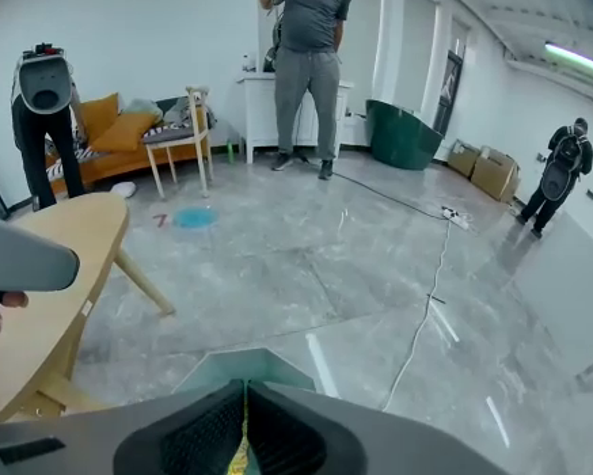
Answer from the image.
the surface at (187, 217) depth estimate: 3.5 ft.
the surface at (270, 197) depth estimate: 4.4 ft.
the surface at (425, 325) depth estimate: 2.3 ft.
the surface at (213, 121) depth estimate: 5.1 ft.
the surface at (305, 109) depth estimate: 6.1 ft.
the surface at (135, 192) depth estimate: 4.4 ft.
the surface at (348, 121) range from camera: 8.5 ft.
